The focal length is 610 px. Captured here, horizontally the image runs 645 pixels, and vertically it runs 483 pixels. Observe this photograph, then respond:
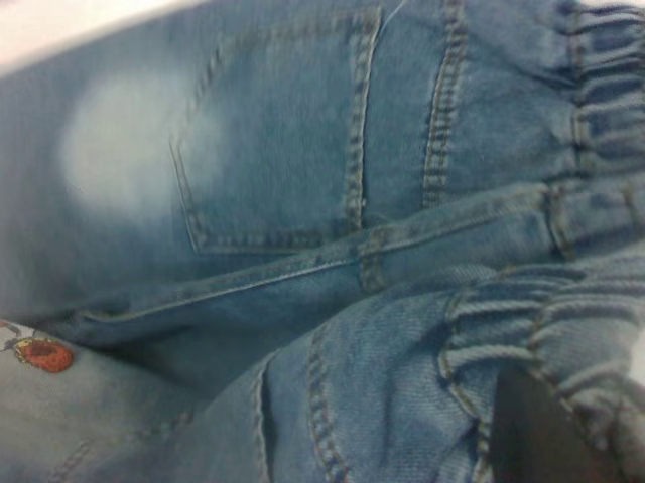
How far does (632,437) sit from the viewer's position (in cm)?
9.7

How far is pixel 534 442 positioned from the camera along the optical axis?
3.79 inches

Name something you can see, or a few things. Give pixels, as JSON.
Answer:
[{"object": "gathered waistband", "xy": [524, 321]}, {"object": "back pocket", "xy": [272, 140]}]
